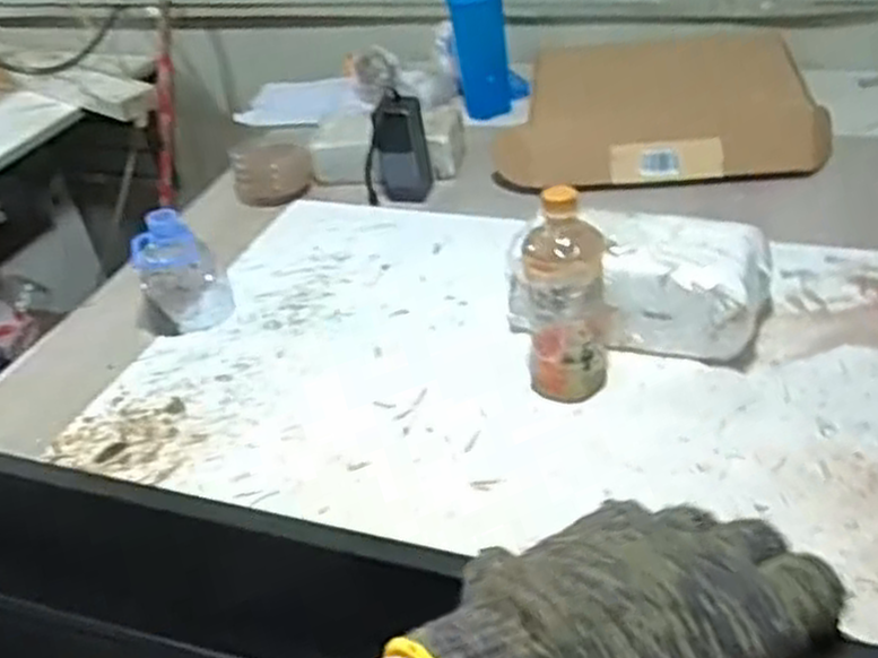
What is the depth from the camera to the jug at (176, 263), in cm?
100.4
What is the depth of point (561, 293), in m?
0.784
